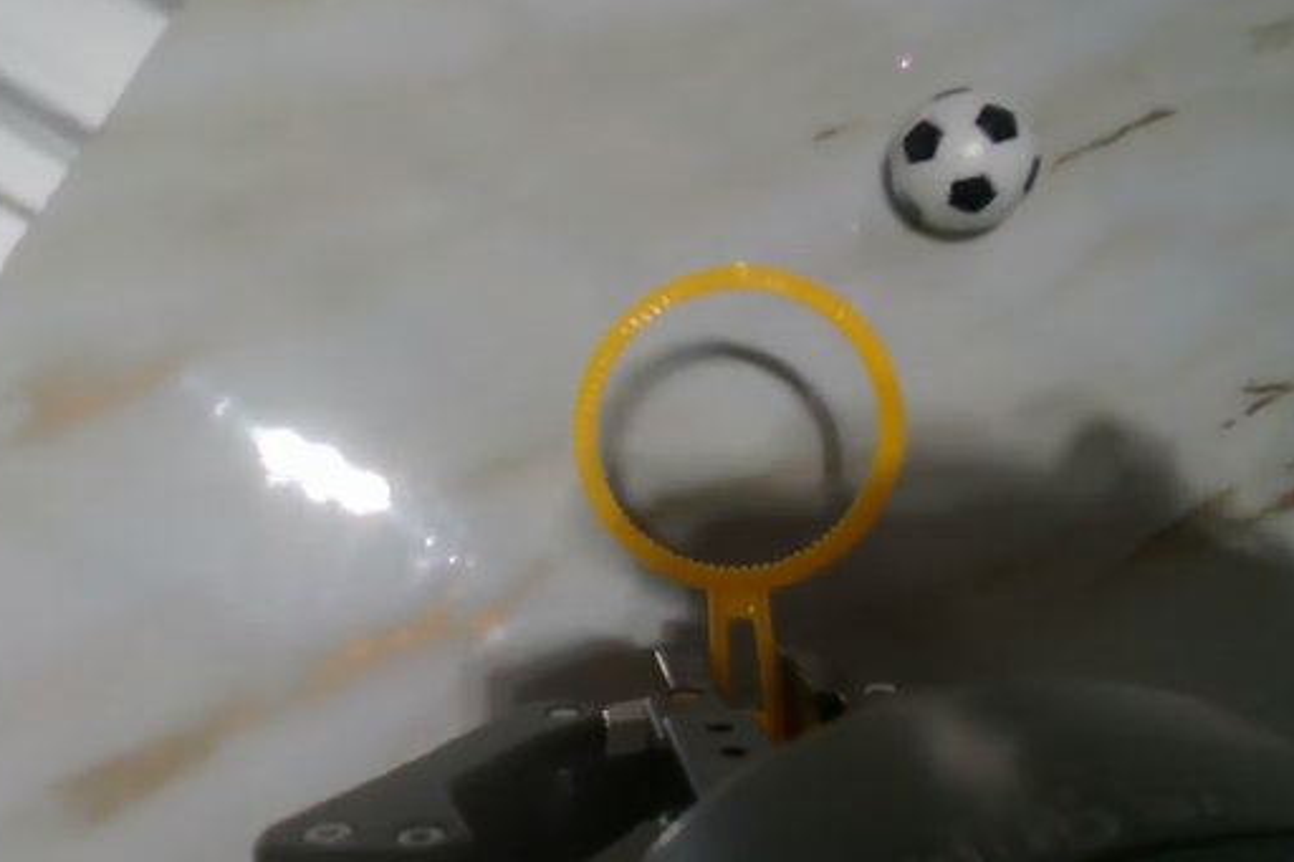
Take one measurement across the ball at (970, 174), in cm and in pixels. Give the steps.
Actual span ~ 3.3 cm
Edges: (913, 117), (1010, 214)
Span in the image = sqrt((1010 - 913)**2 + (214 - 117)**2) = 137 px
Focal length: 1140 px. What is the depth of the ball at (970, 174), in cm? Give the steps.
Depth = focal length * actual span / span in the image = 1140 * 3.3 / 137 = 27.5 cm
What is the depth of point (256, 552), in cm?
28.6
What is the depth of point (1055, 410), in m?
0.304
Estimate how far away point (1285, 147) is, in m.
0.315
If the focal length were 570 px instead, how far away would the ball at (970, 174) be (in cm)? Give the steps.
Depth = focal length * actual span / span in the image = 570 * 3.3 / 137 = 13.7 cm
